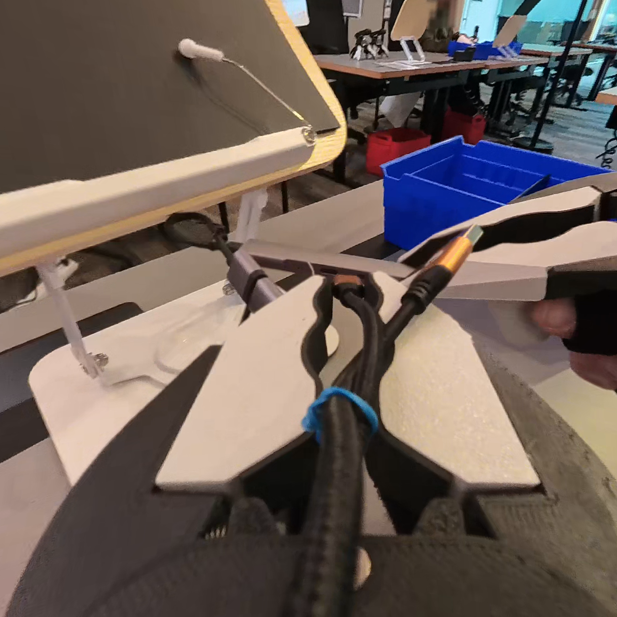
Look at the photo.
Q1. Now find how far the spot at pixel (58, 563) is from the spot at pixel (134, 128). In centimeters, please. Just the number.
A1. 21.8

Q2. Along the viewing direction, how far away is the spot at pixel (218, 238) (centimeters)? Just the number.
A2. 19.1

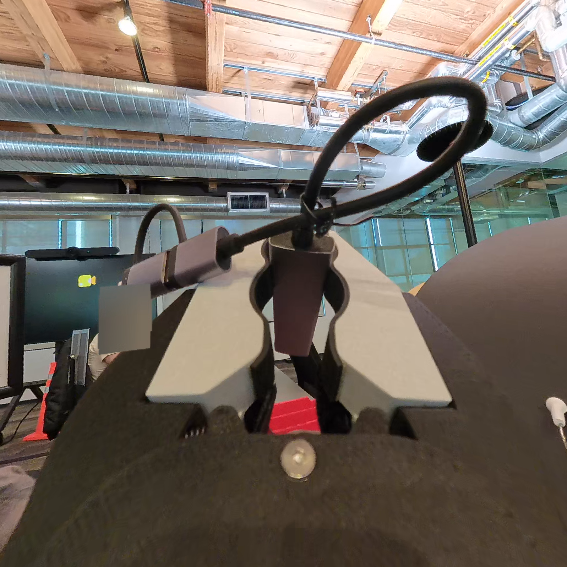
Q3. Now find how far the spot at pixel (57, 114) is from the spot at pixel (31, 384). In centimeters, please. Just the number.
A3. 275.4

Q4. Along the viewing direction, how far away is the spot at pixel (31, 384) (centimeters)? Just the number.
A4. 330.9

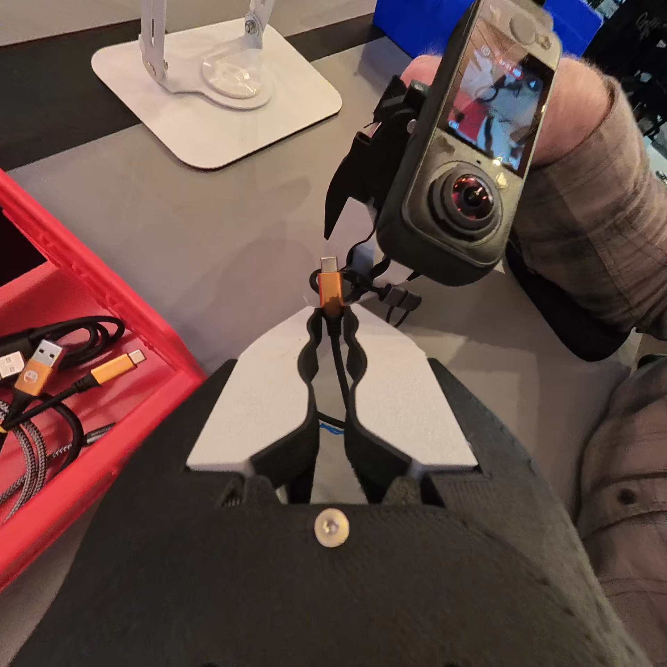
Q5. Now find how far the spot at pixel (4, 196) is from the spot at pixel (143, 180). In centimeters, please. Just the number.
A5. 13.6

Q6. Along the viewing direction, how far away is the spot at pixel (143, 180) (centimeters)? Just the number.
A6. 25.2

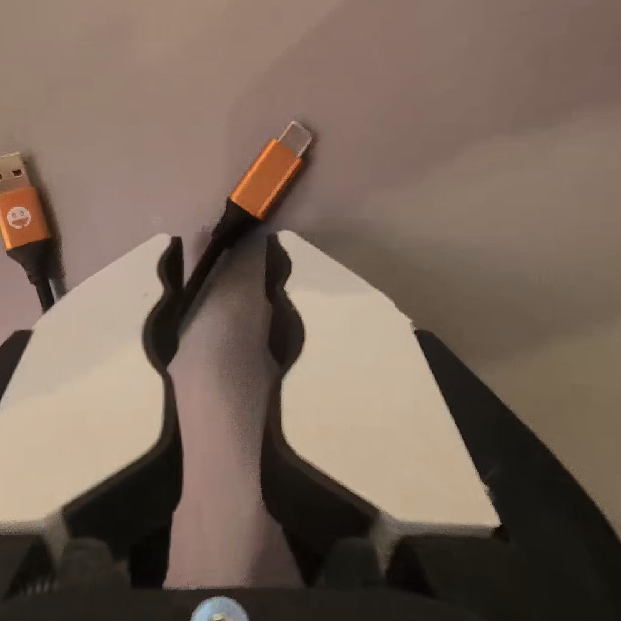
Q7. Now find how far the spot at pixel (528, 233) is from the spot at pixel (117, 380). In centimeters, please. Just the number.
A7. 11.0

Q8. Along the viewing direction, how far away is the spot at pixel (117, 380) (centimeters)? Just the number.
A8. 7.9

